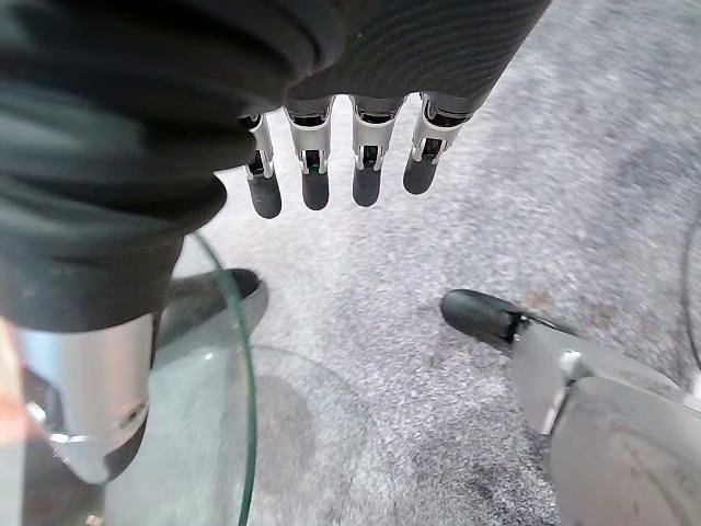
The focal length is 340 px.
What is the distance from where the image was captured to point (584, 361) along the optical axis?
21.6 cm

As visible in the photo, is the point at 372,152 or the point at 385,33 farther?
the point at 372,152

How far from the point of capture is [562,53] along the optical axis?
59.2 cm

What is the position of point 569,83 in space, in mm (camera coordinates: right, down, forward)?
(388, -330, 583)

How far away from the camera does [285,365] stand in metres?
0.719

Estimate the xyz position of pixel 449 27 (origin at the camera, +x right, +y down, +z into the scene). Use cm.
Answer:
(2.2, -5.0, 6.9)

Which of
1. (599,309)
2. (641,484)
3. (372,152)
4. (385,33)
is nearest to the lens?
(385,33)

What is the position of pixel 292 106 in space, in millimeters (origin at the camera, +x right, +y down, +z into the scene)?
(-14, -58, 115)

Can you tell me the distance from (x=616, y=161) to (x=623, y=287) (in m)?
0.199

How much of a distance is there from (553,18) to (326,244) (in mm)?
562

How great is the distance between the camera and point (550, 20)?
0.605 m

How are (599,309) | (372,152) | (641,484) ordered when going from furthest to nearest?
(599,309) → (372,152) → (641,484)

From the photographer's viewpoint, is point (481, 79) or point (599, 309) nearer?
point (481, 79)

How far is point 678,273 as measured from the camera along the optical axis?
50.7cm

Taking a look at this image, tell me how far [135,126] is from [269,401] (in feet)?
2.426

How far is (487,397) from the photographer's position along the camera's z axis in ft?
1.907

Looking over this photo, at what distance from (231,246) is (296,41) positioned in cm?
77.5

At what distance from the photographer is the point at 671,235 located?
51.4 centimetres

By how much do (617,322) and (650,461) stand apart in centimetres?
52.0

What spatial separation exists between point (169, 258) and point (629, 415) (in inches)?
7.09

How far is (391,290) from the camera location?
2.130 ft

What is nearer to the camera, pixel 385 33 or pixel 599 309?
pixel 385 33

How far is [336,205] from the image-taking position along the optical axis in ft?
2.313
